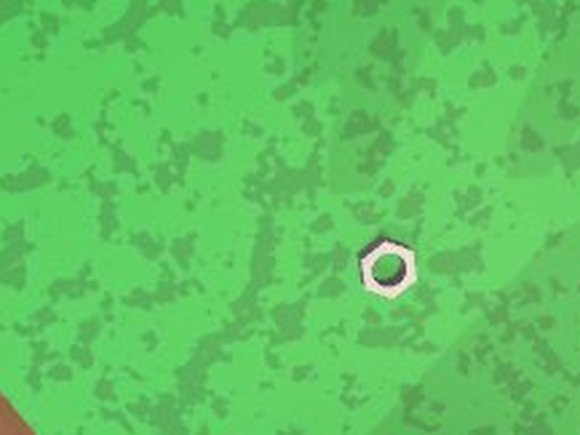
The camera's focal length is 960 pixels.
Does the nut near (396,278) fall at a range of less than 10 cm from the camera? True or false?
false
Please tell me the depth of pixel (525,297) as seen from the camera. Tell me briefly.
Roughly 24.4 cm from the viewpoint.
Depth of pixel (314,310) from the viewer? Tell me briefly.
About 23.9 cm.
Report the depth value at pixel (180,14). Tell me briefly.
Somewhere near 21.9 cm.
Please tell me the depth of pixel (191,113) as seen from the camera. Answer in a sentence.
I'd say 22.4 cm.
Pixel (20,321) is how far from the camera? Tell me briefly.
23.1 cm.
What is the direct line distance between the nut near (396,278) and pixel (86,254)? Tell me briefly.
About 7.5 cm apart.
